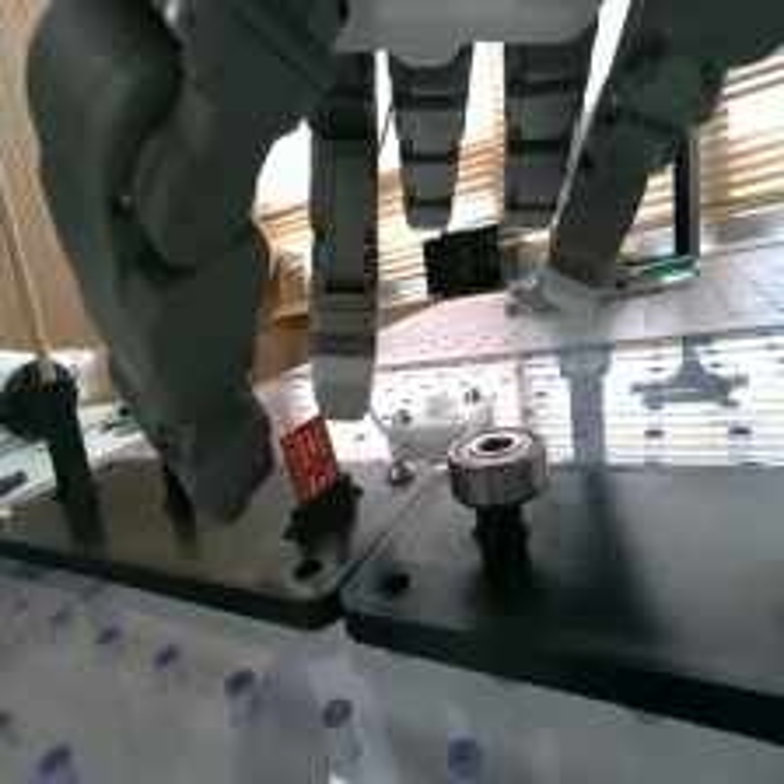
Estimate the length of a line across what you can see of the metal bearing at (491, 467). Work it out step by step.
Physical size: about 2.3 cm
Edges: (449, 467), (547, 467)
Size in the image = 547 - 449 = 98 px
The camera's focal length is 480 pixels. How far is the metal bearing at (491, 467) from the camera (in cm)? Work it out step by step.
Distance = focal length * physical size / size in the image = 480 * 2.3 / 98 = 11.3 cm
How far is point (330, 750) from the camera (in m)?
0.083
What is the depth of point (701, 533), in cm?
10.2
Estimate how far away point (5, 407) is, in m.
0.761
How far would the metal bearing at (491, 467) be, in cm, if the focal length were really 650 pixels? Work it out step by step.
Distance = focal length * physical size / size in the image = 650 * 2.3 / 98 = 15.3 cm
